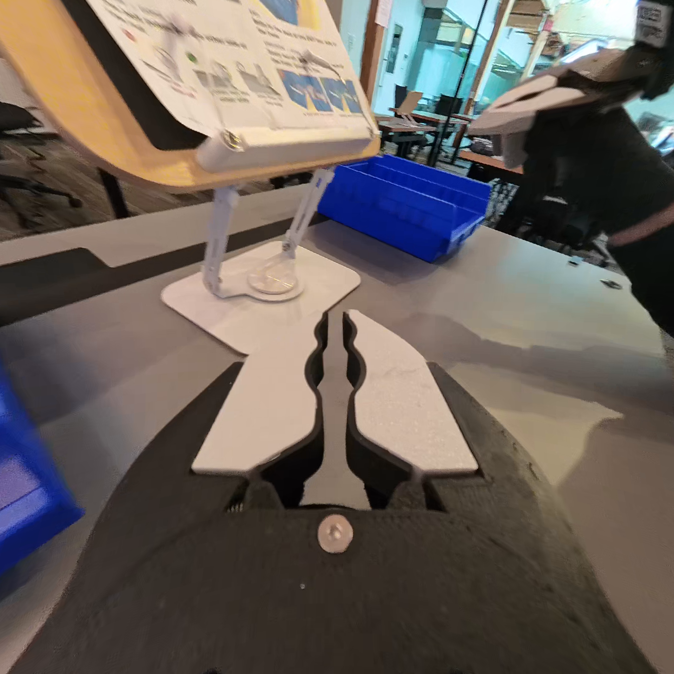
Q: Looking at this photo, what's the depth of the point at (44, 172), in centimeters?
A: approx. 240.9 centimeters
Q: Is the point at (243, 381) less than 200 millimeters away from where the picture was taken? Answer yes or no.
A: yes
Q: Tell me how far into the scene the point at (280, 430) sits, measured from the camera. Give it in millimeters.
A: approx. 71 millimeters
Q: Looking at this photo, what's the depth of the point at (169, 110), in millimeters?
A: approx. 157 millimeters
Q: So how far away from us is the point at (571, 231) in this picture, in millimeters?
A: approx. 1851 millimeters
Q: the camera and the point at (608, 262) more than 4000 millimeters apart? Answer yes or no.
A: no
